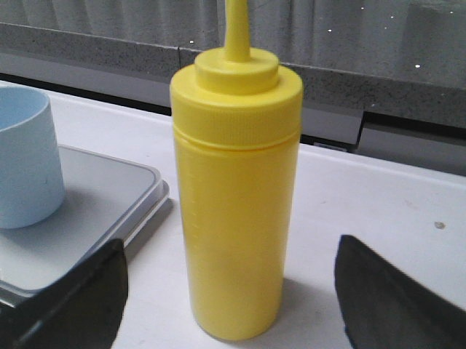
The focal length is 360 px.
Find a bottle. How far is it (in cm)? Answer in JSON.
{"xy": [237, 101], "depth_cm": 14.4}
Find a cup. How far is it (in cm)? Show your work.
Pixel: (31, 177)
Edges: (32, 89), (32, 223)
Apparent size = 223 - 89 = 134 px
Real size ≈ 9.7 cm
Distance from the camera = focal length * real size / apparent size = 360 * 9.7 / 134 = 26.1 cm
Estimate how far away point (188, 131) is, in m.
0.152
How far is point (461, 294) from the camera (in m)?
0.259
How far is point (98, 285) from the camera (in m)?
0.091
